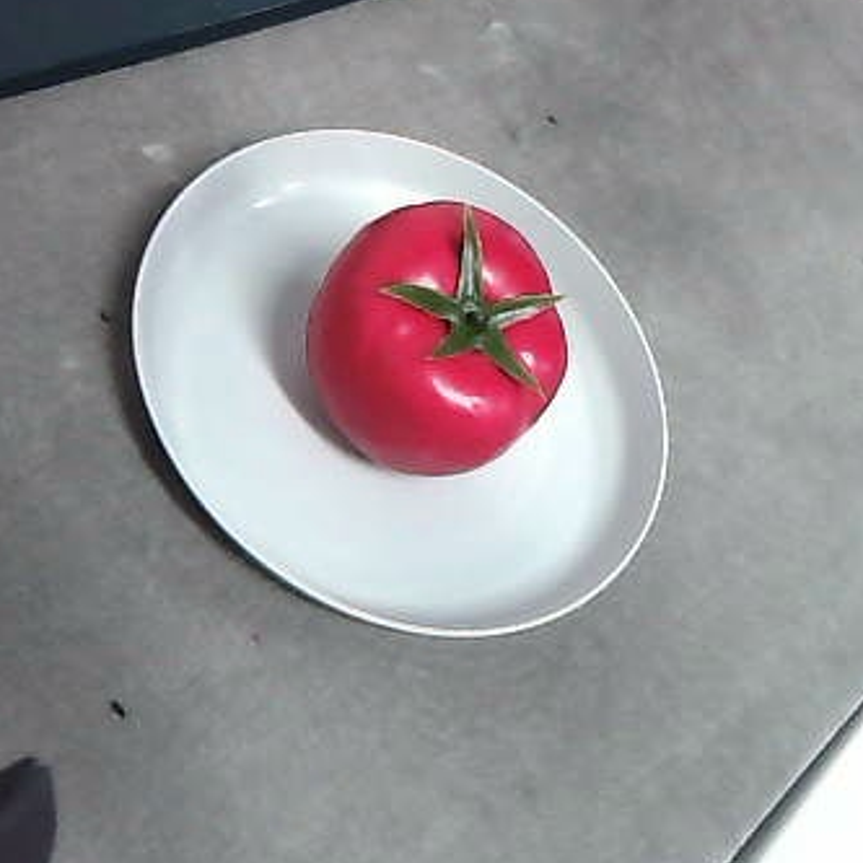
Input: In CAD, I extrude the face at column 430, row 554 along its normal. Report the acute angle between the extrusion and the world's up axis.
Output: About 2 degrees.
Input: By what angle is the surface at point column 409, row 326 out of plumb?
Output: About 64 degrees.
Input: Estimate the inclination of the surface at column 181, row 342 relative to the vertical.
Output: About 71 degrees.
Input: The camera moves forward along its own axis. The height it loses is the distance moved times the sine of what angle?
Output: About 54 degrees.
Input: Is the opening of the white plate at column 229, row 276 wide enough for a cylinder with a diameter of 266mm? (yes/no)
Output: No.
